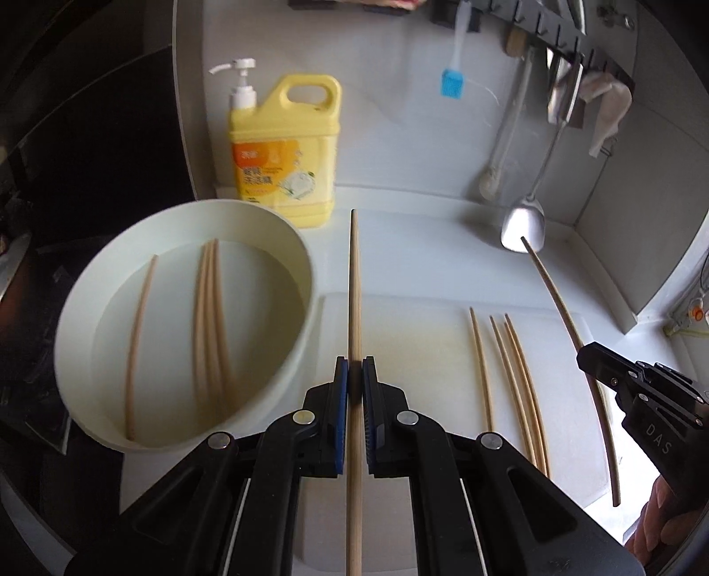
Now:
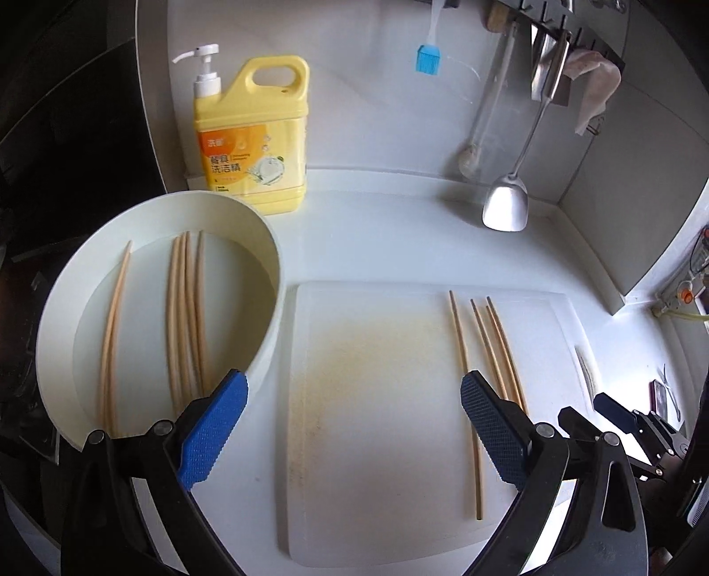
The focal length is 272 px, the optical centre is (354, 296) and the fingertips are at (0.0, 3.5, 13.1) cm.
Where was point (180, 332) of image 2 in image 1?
[207, 334]
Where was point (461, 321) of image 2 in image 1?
[481, 337]
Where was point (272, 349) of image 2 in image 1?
[299, 359]
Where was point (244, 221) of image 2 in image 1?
[276, 232]
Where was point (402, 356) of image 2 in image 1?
[424, 368]
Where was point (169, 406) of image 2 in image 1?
[193, 404]
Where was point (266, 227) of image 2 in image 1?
[300, 239]
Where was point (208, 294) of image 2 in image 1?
[234, 300]
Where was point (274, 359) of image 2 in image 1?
[300, 368]
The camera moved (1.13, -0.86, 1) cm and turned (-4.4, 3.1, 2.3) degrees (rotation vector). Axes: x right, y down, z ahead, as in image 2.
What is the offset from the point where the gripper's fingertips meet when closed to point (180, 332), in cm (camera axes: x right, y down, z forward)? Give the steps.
Same point in image 1: (207, 334)
Lens distortion: noticeable, but triangulation still works here
With the camera's turn undone = (207, 334) rotated by (4.4, -3.1, -2.3) degrees = (190, 320)
Parallax in y = 320 − 332 = -12 px
Pixels from centre = 320 − 296 = 24 px
Depth = (focal length × move down − pixels from centre × move ahead) / parallax = (272 × (-0.86) − 24 × 1) / (-12) = (-233.92 − 24) / (-12) = -257.92 / (-12) = 21.5 cm
Right of the camera ≈ -16.3 cm
Down from the camera ≈ 3.3 cm
From the fingertips = (right, down, depth) − fingertips = (-16.3, 3.3, 21.5) − (0.0, 3.5, 13.1) = (-16.3, -0.2, 8.4) cm
Between the fingers? no
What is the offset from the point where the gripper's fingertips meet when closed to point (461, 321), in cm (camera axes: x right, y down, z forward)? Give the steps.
Same point in image 1: (481, 337)
Lens distortion: too large to triangulate
Depth by eye ≈ 27.6 cm
Right of the camera ≈ 11.5 cm
Down from the camera ≈ 2.7 cm
From the fingertips = (right, down, depth) − fingertips = (11.5, 2.7, 27.6) − (0.0, 3.5, 13.1) = (11.5, -0.8, 14.5) cm
Between the fingers? no
